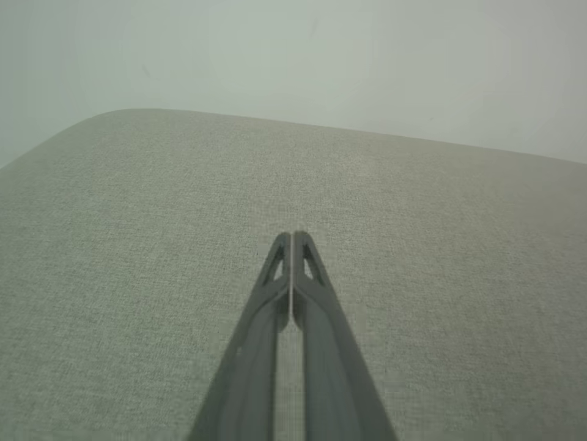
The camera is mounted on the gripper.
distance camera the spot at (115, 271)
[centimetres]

19.4 cm.

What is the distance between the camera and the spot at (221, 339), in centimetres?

16.9 cm.

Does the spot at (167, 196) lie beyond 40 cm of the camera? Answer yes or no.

No.

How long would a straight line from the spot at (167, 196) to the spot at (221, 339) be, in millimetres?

143 mm.

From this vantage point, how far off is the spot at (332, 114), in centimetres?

62.6 cm.

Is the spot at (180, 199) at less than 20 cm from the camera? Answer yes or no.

No.

